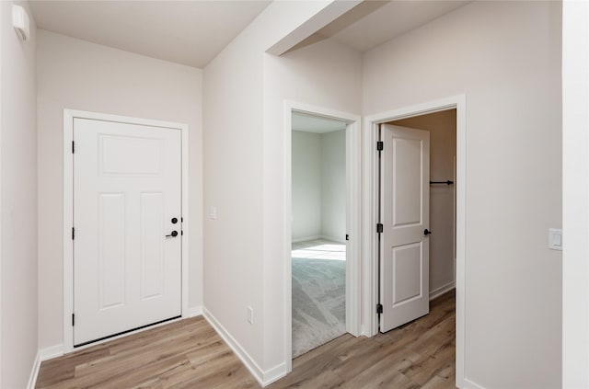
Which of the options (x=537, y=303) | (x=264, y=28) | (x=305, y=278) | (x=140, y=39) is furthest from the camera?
(x=305, y=278)

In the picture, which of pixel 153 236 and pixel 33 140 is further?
pixel 153 236

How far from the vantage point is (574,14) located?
2.37ft

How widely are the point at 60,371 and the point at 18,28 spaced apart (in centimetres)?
243

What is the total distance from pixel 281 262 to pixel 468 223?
4.60ft

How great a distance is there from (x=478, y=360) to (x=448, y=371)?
1.15 feet

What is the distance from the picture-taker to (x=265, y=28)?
6.70ft

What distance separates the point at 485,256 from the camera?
1895mm

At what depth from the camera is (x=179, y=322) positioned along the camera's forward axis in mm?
2975

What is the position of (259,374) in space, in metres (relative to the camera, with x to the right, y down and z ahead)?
(-0.26, 1.36, 2.09)

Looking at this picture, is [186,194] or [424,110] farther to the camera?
[186,194]

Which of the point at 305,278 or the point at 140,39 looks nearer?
the point at 140,39

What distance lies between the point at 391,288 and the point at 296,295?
137 centimetres

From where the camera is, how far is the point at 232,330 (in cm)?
253

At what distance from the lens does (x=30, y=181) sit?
2.01 metres

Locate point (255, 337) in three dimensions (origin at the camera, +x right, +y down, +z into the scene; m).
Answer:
(-0.31, 1.12, 2.17)

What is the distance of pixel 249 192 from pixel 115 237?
1.49m

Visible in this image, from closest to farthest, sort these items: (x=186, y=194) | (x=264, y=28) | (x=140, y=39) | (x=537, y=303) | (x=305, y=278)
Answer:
(x=537, y=303) → (x=264, y=28) → (x=140, y=39) → (x=186, y=194) → (x=305, y=278)

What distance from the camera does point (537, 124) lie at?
65.3 inches

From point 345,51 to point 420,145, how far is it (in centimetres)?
127

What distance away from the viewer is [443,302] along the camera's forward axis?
134 inches

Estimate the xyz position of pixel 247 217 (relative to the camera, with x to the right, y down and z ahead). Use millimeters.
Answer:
(-393, 191, 2289)

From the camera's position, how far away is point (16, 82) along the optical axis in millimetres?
1574
